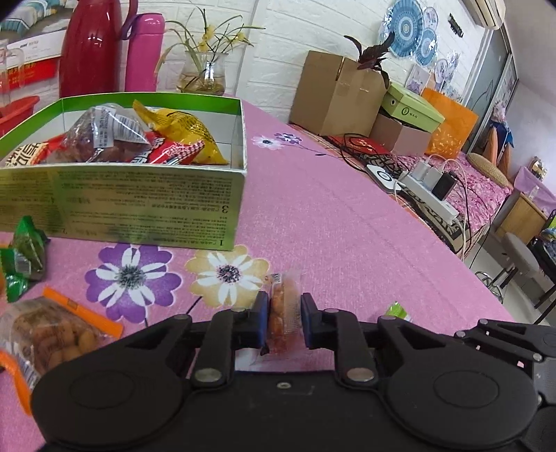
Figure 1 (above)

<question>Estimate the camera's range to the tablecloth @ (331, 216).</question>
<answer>0.267 meters.</answer>
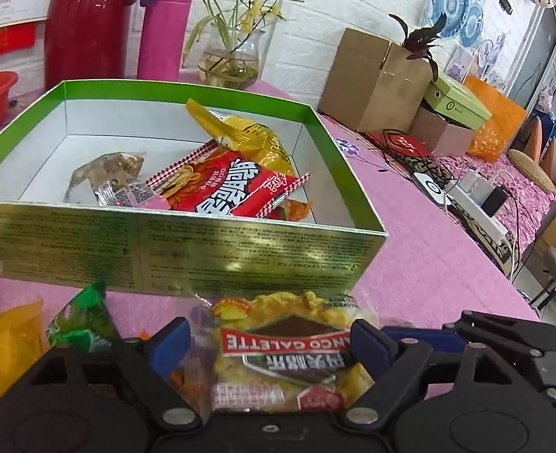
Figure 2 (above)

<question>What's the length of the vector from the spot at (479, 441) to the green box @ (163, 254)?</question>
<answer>0.154 meters.</answer>
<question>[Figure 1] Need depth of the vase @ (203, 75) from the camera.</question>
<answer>0.427 meters.</answer>
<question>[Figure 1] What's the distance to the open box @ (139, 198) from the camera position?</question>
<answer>0.147 meters.</answer>
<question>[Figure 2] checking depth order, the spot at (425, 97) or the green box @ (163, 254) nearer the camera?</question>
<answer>The green box @ (163, 254).</answer>
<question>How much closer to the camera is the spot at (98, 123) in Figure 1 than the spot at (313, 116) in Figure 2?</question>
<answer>0.145 meters.</answer>
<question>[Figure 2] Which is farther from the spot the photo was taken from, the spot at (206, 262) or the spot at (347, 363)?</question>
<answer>The spot at (206, 262).</answer>
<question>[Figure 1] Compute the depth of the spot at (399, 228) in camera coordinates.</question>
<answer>0.286 meters.</answer>
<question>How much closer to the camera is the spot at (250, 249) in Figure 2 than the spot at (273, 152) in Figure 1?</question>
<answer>0.189 meters.</answer>
